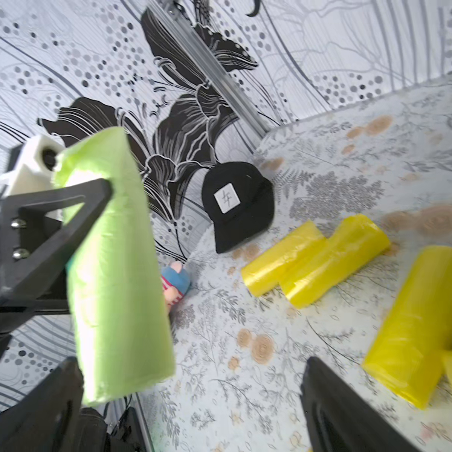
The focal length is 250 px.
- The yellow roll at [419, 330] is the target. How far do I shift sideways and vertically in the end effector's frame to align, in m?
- Move the gripper 0.196 m right and 0.085 m down.
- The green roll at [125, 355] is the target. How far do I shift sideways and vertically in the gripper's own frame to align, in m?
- The sideways and vertical offset from the gripper's axis to the green roll at [125, 355] is 0.033 m left and 0.020 m down.
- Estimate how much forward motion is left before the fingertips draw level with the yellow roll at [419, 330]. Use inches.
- 3.8 in forward.
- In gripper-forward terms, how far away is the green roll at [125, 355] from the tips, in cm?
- About 2.2 cm along the axis.
